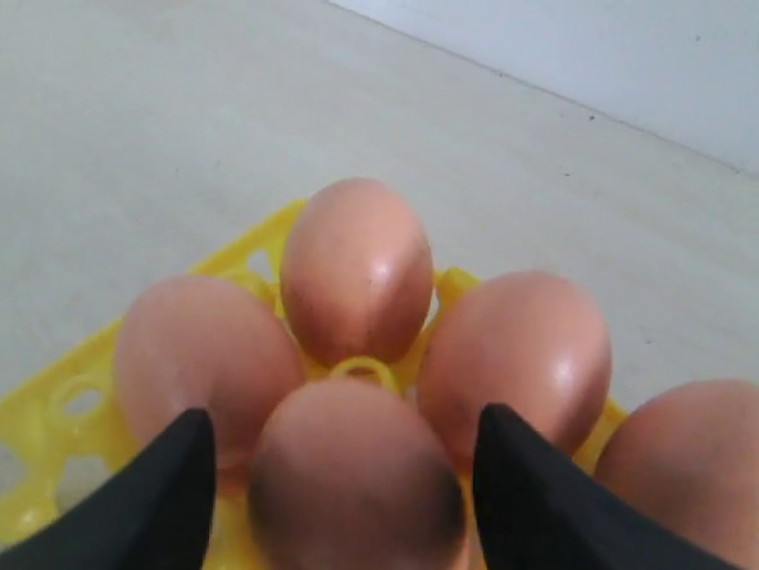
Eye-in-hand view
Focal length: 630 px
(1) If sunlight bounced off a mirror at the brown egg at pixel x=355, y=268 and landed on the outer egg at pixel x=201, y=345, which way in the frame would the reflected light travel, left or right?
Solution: Left.
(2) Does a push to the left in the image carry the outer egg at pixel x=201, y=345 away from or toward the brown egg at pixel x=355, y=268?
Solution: Away from.
